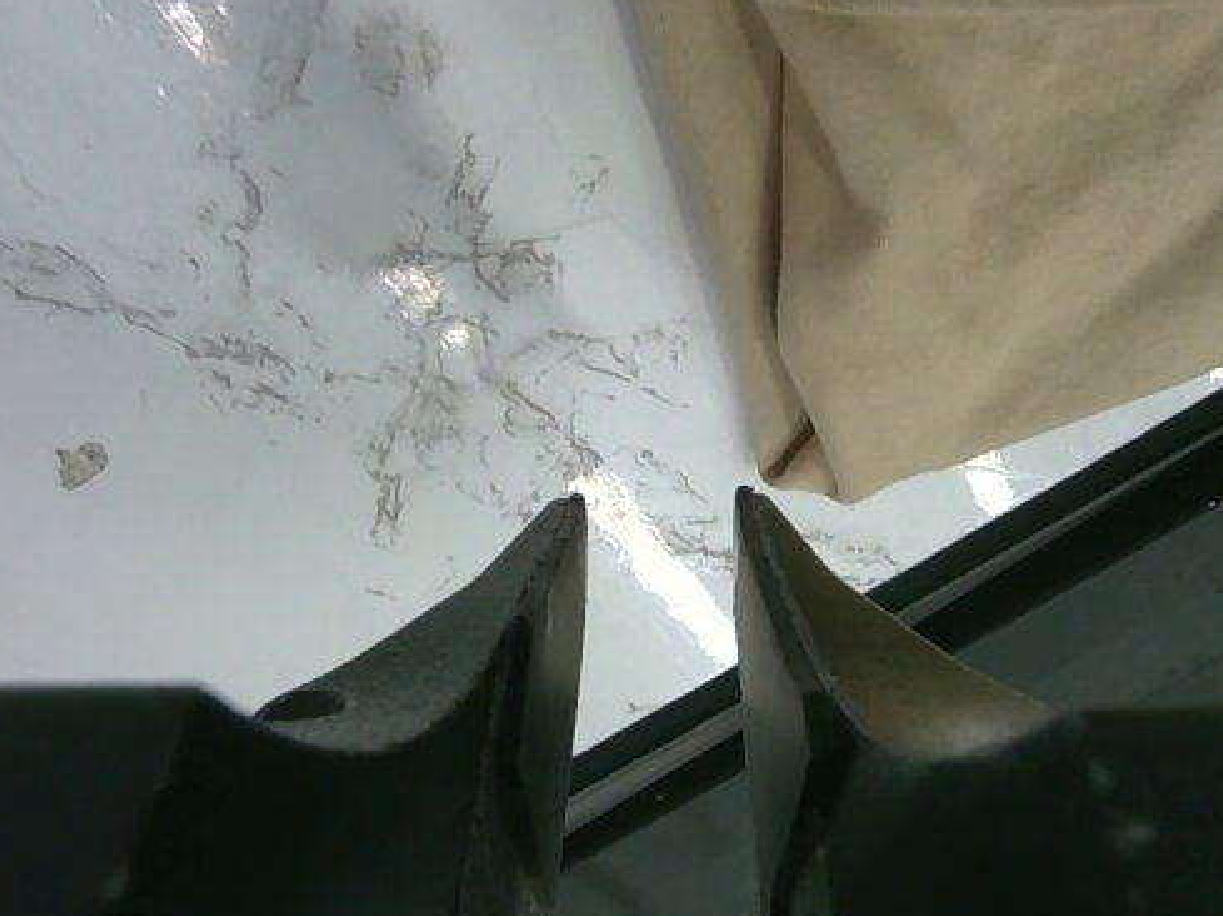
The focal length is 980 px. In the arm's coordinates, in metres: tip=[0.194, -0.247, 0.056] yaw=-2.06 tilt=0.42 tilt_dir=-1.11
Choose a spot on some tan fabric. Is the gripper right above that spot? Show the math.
Tan fabric: pixel (1099, 123)
Where the gripper would land: (594, 364)
Error right in the image ≈ 0.092 m
Error up in the image ≈ 0.044 m
Image right, in the arm's axes = (cos(yaw), sin(yaw)) = (cos(-2.06), sin(-2.06)) = (-0.470, -0.883)
Image up, in the arm's axes = (-sin(yaw), cos(yaw)) = (0.883, -0.470)
Move = error right × image right + error up × image up = 0.092 × (-0.470, -0.883) + 0.044 × (0.883, -0.470) = (-0.004, -0.102) m
New position = tip + move = (0.194, -0.247) + (-0.004, -0.102) = (0.190, -0.349) m
Distance to move = √((-0.004)² + (-0.102)²) = 0.102 m
Lined up (within 0.02 m)? 0.102 ≥ 0.02, so no
